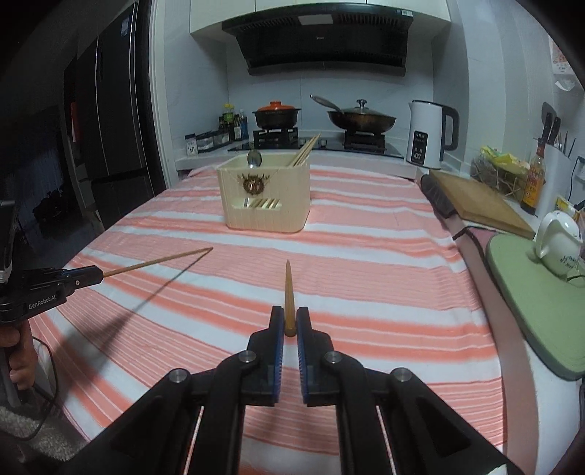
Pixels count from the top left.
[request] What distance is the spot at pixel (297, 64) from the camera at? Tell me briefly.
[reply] 99.3 centimeters or so.
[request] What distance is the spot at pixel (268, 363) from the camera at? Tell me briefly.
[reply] 7.6 centimeters or so.
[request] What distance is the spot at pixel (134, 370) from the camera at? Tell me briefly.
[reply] 19.0 centimeters or so.
